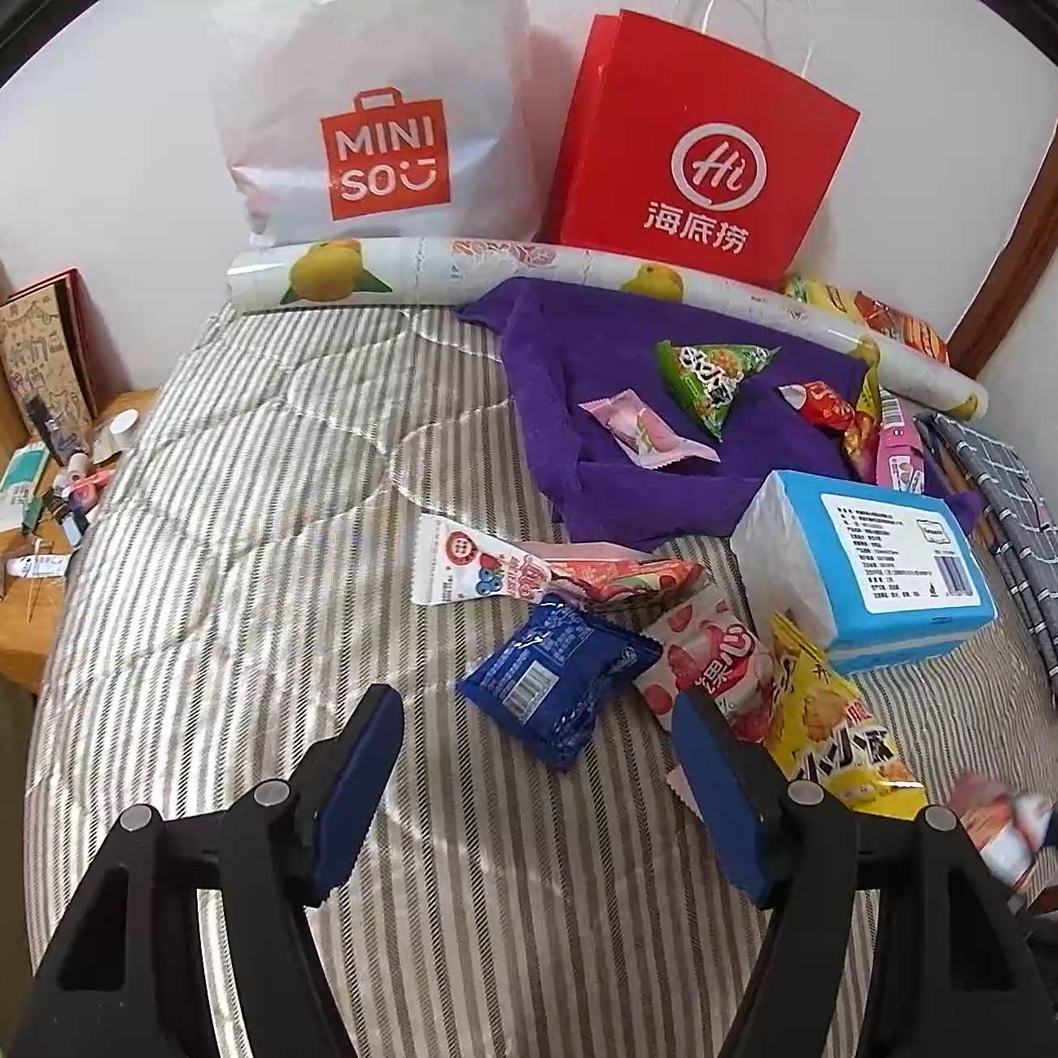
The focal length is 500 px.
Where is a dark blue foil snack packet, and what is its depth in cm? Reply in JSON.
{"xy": [548, 684], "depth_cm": 18.1}
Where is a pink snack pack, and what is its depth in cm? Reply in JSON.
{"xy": [901, 468], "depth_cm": 25.9}
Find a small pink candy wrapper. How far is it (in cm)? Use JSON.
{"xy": [648, 439], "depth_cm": 24.2}
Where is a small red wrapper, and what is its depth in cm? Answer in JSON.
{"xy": [815, 402], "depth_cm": 33.8}
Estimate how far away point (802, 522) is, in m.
0.198
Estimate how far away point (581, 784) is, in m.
0.176
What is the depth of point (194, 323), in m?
0.443
